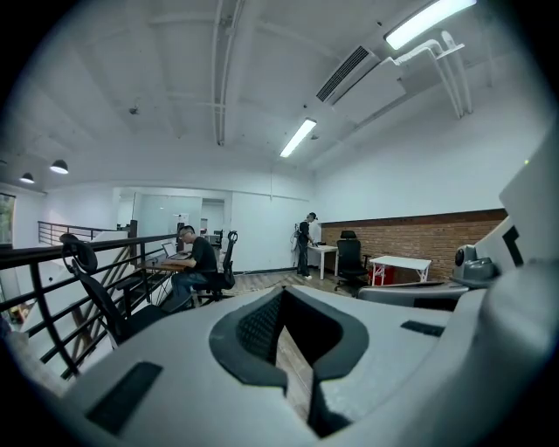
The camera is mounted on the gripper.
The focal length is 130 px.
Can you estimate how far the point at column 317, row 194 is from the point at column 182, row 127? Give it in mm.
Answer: 4219 millimetres
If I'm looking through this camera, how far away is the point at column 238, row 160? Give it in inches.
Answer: 129.3 inches
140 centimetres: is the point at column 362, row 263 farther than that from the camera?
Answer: yep
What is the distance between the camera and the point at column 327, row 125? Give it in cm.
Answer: 233.7 centimetres
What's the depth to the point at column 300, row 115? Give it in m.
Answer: 2.206 metres
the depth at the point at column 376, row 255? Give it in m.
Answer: 2.319 metres
